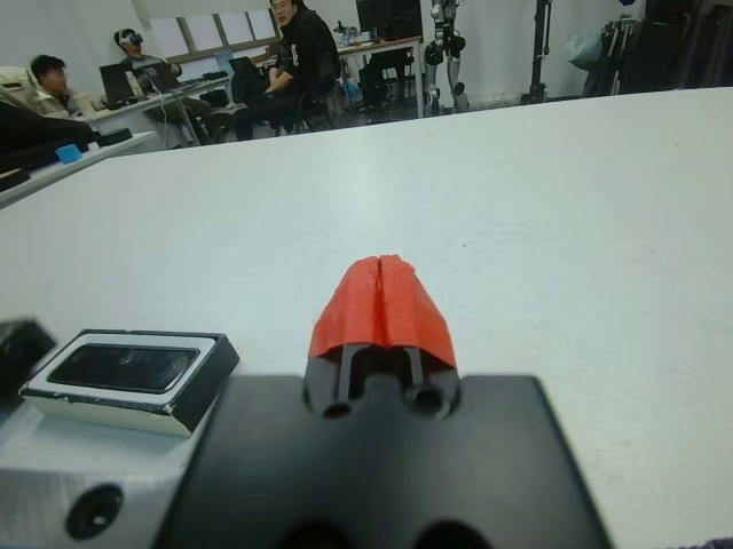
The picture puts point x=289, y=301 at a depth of 231 mm.
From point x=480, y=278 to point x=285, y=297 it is 130 mm.
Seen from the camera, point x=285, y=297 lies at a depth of 234 mm.
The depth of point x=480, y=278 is 214 mm.
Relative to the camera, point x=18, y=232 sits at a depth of 470 mm.
